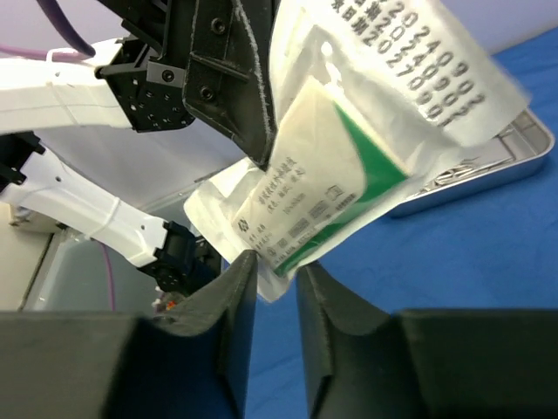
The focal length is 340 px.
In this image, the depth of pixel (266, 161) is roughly 0.11 m.
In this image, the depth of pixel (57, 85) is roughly 0.27 m.
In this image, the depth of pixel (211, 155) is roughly 0.78 m.
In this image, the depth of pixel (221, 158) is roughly 0.78 m.
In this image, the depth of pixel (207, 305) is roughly 0.08 m.
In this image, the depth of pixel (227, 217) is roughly 0.15 m.
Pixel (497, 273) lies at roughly 0.41 m from the camera.
